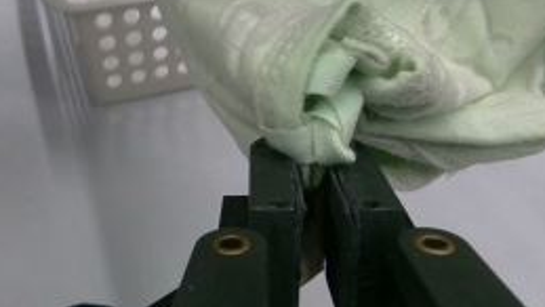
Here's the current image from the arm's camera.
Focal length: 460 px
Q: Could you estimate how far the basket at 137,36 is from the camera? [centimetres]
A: ~25.5 centimetres.
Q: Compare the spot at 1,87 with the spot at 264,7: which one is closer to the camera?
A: The spot at 264,7.
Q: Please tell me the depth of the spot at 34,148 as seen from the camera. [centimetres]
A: ~26.7 centimetres.
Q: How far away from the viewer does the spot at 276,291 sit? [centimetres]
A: ~8.1 centimetres.
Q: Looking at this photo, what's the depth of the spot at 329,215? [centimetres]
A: ~9.2 centimetres.
